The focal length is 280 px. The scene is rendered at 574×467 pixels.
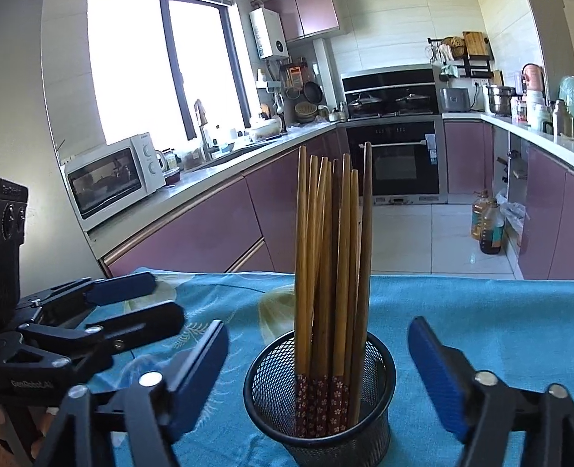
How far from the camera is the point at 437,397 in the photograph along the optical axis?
68 mm

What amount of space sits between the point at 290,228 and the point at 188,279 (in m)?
1.134

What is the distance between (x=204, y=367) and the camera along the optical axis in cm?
8.5

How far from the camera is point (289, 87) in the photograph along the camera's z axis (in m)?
2.486

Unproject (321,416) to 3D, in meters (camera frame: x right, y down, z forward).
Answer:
(0.019, 0.116, 0.149)

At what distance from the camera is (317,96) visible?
261.1 centimetres

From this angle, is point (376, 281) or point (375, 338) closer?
point (375, 338)

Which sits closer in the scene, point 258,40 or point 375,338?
point 375,338

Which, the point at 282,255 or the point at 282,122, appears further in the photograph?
the point at 282,122

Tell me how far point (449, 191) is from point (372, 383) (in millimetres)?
2356

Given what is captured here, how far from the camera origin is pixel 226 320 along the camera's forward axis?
0.347 metres

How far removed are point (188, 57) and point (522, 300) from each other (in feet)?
7.356

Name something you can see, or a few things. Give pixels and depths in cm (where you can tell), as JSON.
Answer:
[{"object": "blue flowered cloth", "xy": [519, 346], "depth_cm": 18.1}, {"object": "black mesh cup", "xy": [341, 458]}]

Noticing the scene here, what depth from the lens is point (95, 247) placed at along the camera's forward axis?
24.10 inches

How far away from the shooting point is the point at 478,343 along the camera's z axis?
207 mm

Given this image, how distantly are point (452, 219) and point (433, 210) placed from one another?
242 mm

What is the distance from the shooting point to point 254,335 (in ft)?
1.037

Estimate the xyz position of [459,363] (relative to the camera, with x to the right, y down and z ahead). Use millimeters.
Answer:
(54, 40, 68)
